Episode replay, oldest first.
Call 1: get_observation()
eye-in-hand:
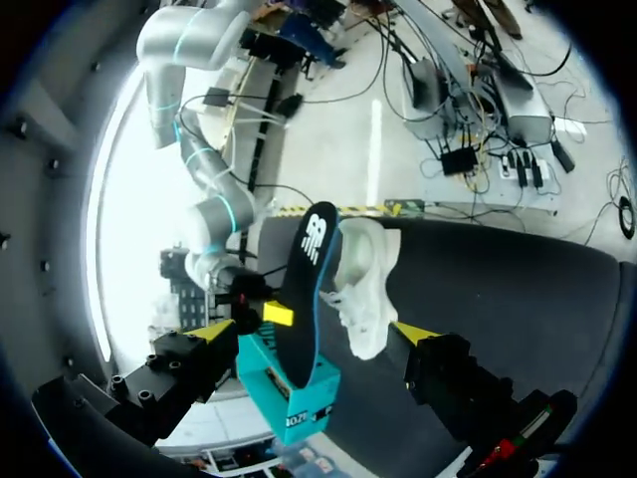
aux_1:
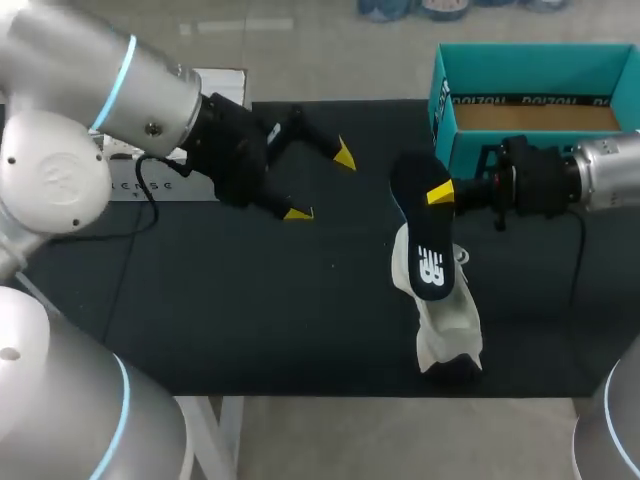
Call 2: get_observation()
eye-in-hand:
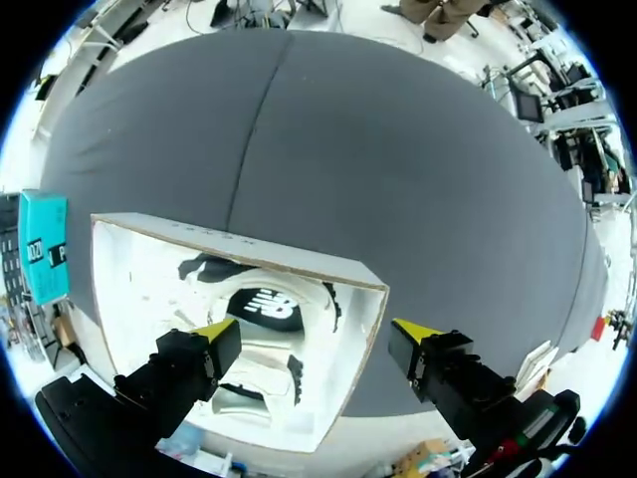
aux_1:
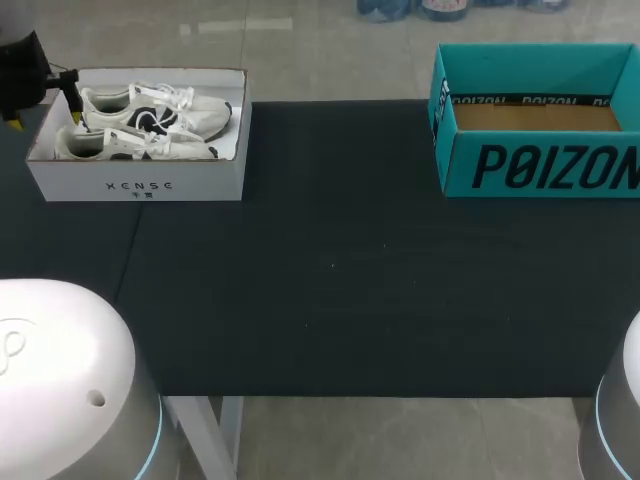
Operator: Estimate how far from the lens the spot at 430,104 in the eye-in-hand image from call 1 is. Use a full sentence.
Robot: The distance between the lens and the spot at 430,104 in the eye-in-hand image from call 1 is 706 millimeters.
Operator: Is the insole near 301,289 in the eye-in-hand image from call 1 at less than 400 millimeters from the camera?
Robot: Yep
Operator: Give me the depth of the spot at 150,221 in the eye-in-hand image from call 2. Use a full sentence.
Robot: Along the camera's viewing axis, the spot at 150,221 in the eye-in-hand image from call 2 is 213 millimeters out.
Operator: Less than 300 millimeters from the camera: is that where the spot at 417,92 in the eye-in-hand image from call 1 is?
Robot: Nope
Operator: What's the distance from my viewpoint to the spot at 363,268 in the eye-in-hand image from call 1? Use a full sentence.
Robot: Measured from the camera, the spot at 363,268 in the eye-in-hand image from call 1 is 420 millimeters away.
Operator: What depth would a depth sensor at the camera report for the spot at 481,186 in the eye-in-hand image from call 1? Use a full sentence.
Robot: The spot at 481,186 in the eye-in-hand image from call 1 has a depth from the camera of 729 millimeters.
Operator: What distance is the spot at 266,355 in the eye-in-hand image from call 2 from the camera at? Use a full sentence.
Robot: The z-distance from the camera to the spot at 266,355 in the eye-in-hand image from call 2 is 234 millimeters.
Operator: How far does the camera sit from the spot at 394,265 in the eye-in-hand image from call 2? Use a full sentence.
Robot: The spot at 394,265 in the eye-in-hand image from call 2 appears at a camera distance of 269 millimeters.
